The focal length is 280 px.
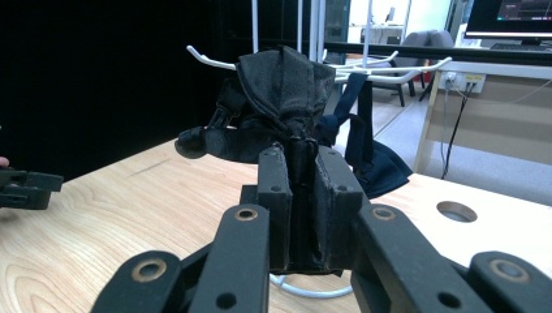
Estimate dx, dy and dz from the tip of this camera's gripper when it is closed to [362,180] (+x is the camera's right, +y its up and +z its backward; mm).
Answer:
(63, -14, -122)

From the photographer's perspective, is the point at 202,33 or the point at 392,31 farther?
the point at 392,31

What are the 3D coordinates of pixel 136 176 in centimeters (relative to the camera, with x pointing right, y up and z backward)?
(-24.0, -3.6, -48.7)

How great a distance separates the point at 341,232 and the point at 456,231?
0.358m

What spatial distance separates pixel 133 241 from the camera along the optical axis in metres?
0.343

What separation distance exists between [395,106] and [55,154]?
2.981m

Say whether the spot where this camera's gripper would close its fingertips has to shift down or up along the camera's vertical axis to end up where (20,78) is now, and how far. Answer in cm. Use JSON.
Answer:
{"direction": "up", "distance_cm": 22.9}

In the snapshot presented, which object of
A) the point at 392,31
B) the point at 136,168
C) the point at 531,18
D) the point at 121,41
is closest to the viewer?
the point at 136,168

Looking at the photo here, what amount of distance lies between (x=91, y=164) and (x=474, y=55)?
1.433 m

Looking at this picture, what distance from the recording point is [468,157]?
1809mm

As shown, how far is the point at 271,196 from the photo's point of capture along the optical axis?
2.96 inches

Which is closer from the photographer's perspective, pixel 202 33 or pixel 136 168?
pixel 136 168

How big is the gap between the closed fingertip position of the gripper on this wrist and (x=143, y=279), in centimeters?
7.0

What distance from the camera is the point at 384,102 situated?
320.6 centimetres

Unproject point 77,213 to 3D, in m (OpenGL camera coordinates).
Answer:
(-0.278, -0.080, -0.395)

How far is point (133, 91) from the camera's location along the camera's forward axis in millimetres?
1107

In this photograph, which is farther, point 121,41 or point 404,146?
point 404,146

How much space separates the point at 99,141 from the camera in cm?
104.3

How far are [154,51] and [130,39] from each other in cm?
10.4

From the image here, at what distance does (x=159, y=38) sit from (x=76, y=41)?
313 millimetres

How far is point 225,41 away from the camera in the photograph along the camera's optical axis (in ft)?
4.171

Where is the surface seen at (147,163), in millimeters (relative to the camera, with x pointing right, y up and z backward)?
(-239, -14, -529)

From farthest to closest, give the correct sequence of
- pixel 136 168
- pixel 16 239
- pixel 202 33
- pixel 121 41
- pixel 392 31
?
pixel 392 31 > pixel 202 33 > pixel 121 41 > pixel 136 168 > pixel 16 239

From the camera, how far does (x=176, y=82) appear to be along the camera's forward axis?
1.262 metres

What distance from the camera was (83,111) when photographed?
3.191ft

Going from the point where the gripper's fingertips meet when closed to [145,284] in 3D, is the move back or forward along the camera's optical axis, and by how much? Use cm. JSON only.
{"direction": "back", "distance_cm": 6.0}

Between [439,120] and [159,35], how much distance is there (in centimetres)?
131.0
